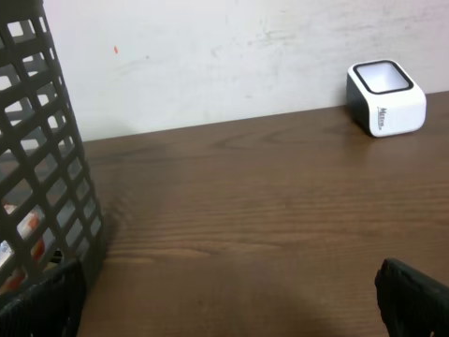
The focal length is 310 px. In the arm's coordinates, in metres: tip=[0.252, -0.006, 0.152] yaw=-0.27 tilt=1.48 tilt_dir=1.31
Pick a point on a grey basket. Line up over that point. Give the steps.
Grey basket: pixel (6, 150)
Going straight down, the gripper lands: below the picture
Error right in the picture ≈ -0.139 m
Error up in the picture ≈ 0.105 m
Picture right, in the arm's axes = (cos(yaw), sin(yaw)) = (cos(-0.27), sin(-0.27)) = (0.964, -0.267)
Picture up, in the arm's axes = (-sin(yaw), cos(yaw)) = (0.267, 0.964)
Move = error right × picture right + error up × picture up = -0.139 × (0.964, -0.267) + 0.105 × (0.267, 0.964) = (-0.106, 0.138) m
Goal = tip + move = (0.252, -0.006) + (-0.106, 0.138) = (0.146, 0.132) m
Distance to move = √((-0.106)² + 0.138²) = 0.174 m
Lined up before moving (within 0.02 m)? 0.174 ≥ 0.02, so no
